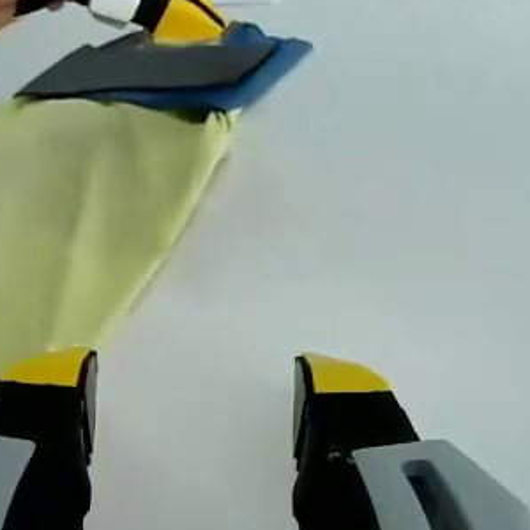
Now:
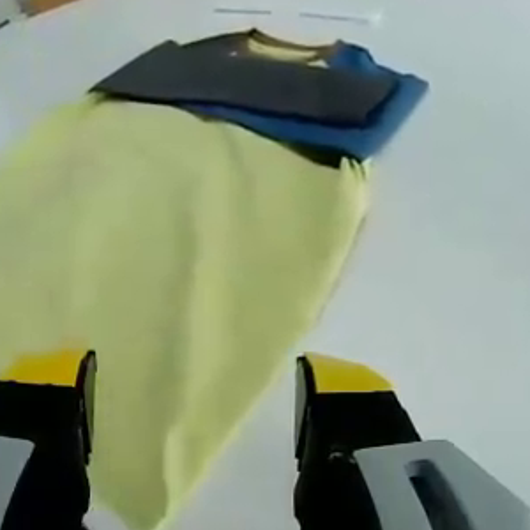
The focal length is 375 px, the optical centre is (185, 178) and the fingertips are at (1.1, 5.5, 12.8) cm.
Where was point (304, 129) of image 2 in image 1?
[184, 97]
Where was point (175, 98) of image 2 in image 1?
[81, 90]
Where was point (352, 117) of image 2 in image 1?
[226, 79]
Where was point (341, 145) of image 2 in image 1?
[212, 103]
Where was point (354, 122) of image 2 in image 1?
[227, 83]
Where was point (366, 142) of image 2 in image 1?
[236, 97]
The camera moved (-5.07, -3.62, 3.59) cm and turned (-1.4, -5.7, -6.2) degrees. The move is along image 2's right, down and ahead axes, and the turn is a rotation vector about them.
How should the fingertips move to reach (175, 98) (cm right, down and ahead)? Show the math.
Same point in image 1: (81, 90)
Lens distortion: too large to triangulate
Estimated depth ≈ 35.4 cm
Right of the camera ≈ -0.9 cm
Down from the camera ≈ -7.7 cm
From the fingertips = (right, down, depth) - fingertips = (-0.9, -7.7, 35.4) - (1.1, 5.5, 12.8) = (-2.0, -13.2, 22.6) cm
Is that point where the fingertips would close? no
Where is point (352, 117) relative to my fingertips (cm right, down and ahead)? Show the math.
Same point in image 1: (226, 79)
Lens distortion: too large to triangulate
Estimated depth ≈ 25.6 cm
Right of the camera ≈ 12.4 cm
Down from the camera ≈ -4.5 cm
From the fingertips = (right, down, depth) - fingertips = (12.4, -4.5, 25.6) - (1.1, 5.5, 12.8) = (11.3, -10.0, 12.8) cm
Is that point where the fingertips would close? no
